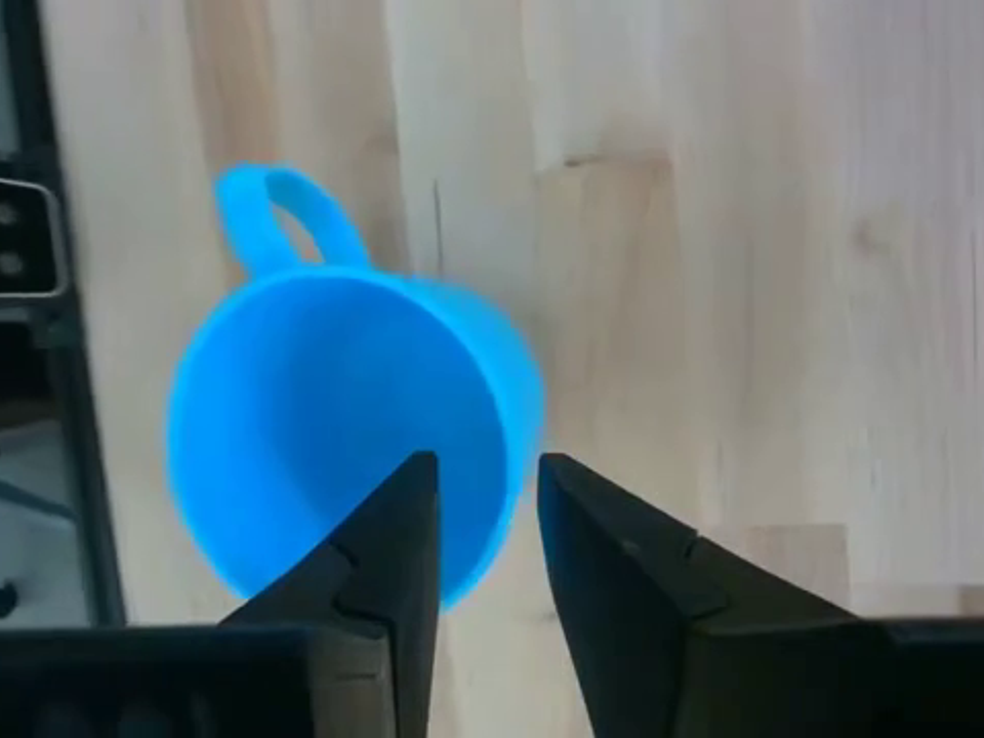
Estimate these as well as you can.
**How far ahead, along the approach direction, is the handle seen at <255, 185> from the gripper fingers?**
The handle seen at <255, 185>: 0.074 m.

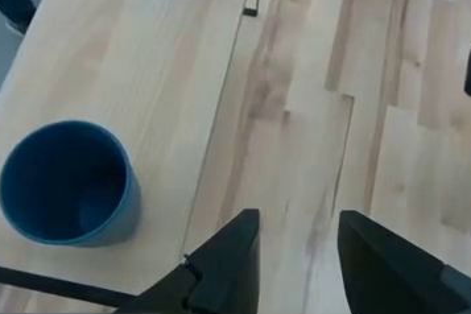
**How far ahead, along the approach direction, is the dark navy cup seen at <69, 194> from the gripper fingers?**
The dark navy cup seen at <69, 194>: 0.204 m.

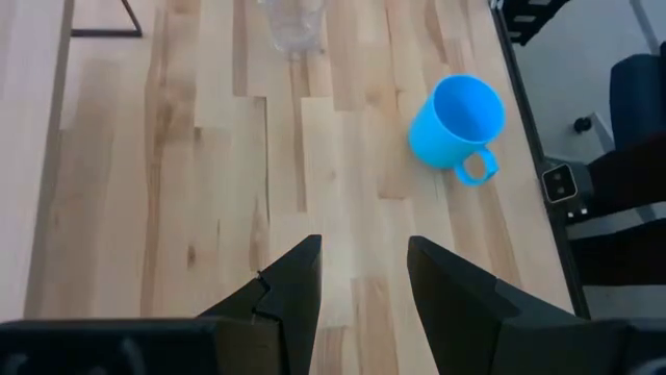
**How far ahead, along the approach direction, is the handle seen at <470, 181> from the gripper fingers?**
The handle seen at <470, 181>: 0.287 m.

